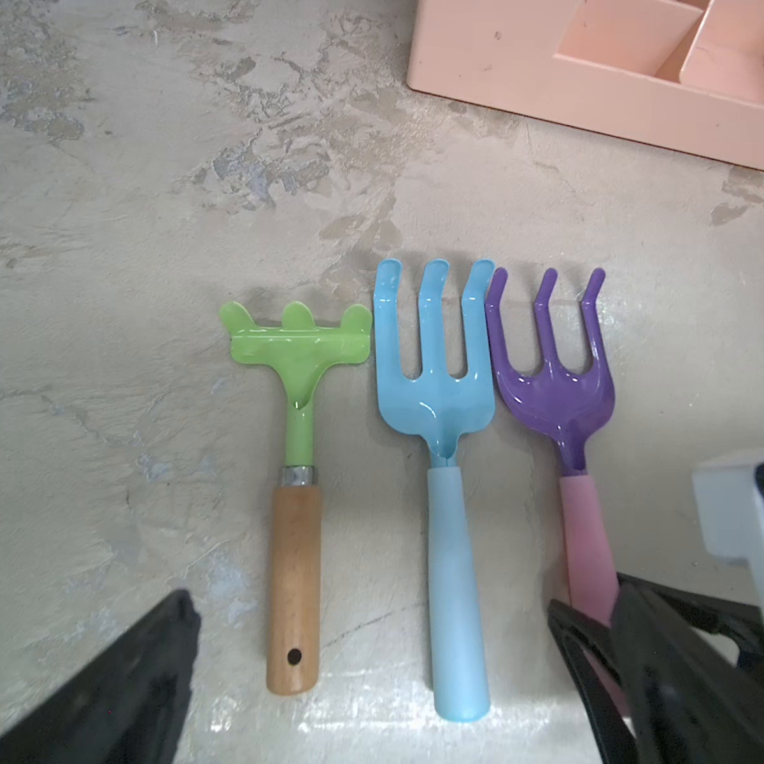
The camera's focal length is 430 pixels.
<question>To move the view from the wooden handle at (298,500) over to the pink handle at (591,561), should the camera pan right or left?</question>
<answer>right</answer>
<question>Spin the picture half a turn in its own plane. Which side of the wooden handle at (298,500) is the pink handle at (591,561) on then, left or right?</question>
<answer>left</answer>
